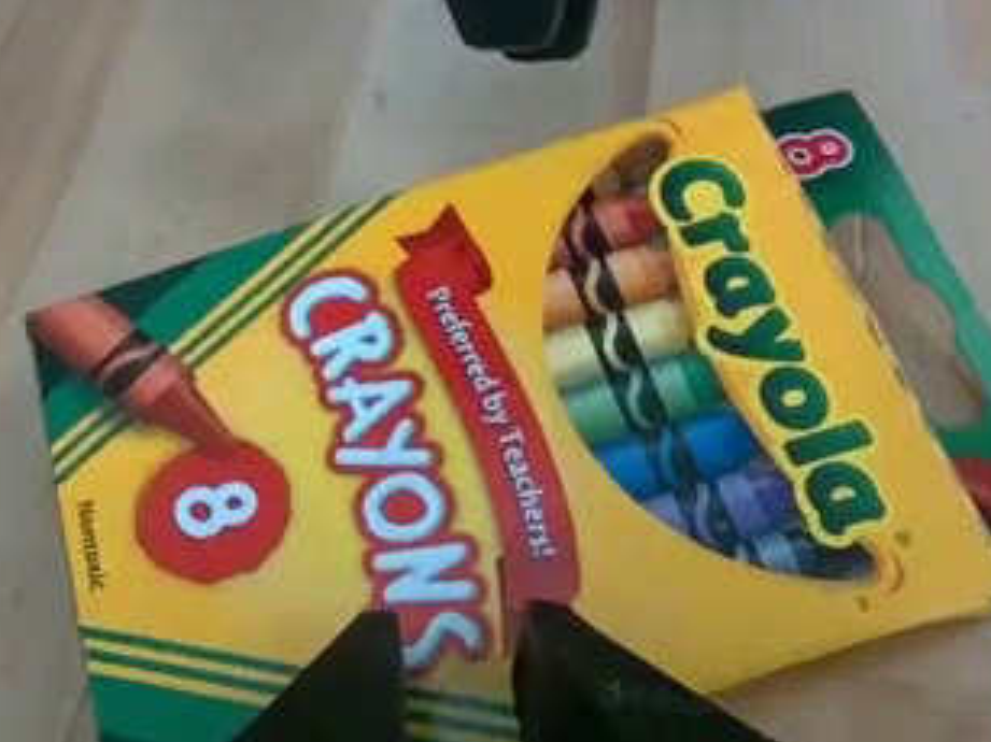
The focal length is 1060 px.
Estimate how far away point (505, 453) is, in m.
0.106
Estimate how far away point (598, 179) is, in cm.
11.7
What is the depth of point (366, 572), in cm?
10.3
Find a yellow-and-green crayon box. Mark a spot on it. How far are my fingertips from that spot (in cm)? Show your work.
Where the fingertips would meet: pixel (484, 667), depth ≈ 10.9 cm
Yellow-and-green crayon box: pixel (521, 388), depth ≈ 10.8 cm
Forward = object depth - fingertip depth = 10.8 - 10.9 = -0.1 cm
Right of the fingertips ≈ 0.4 cm
Down from the fingertips ≈ -2.9 cm
Total distance = √(forward² + right² + down²) = √((-0.1)² + 0.4² + (-2.9)²) = 2.9 cm
